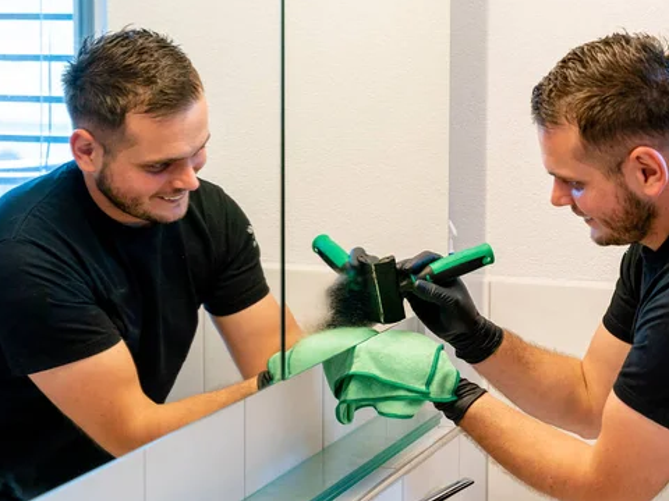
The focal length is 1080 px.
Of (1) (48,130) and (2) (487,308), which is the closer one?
(1) (48,130)

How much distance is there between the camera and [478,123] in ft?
6.96

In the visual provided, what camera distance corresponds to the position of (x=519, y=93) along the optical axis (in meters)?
2.09

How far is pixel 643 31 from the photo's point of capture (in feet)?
6.55

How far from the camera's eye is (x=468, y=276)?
2117 millimetres

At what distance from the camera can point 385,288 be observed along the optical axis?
162 centimetres

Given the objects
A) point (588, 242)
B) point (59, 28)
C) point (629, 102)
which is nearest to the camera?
point (59, 28)

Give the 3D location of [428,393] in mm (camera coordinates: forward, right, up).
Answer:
(1535, 134, -203)

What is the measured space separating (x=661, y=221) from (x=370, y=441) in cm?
60

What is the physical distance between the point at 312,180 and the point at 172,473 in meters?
0.42

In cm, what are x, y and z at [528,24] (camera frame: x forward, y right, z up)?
(208, 38, 44)

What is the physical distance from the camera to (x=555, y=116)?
1.48m

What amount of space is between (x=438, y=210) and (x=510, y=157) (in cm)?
23

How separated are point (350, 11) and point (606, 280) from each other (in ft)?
2.69

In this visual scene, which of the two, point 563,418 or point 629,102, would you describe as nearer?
point 629,102

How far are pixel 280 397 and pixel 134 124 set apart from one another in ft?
2.10

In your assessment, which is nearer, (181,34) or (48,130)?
(48,130)

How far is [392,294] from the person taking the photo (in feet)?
5.34

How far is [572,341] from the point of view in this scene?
2086 millimetres

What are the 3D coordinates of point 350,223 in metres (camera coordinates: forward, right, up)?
(1.58, 0.02, 0.04)

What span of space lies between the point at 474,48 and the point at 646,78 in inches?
28.3

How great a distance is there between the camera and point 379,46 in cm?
168

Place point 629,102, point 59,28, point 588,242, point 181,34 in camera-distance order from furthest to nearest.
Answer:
point 588,242, point 629,102, point 181,34, point 59,28
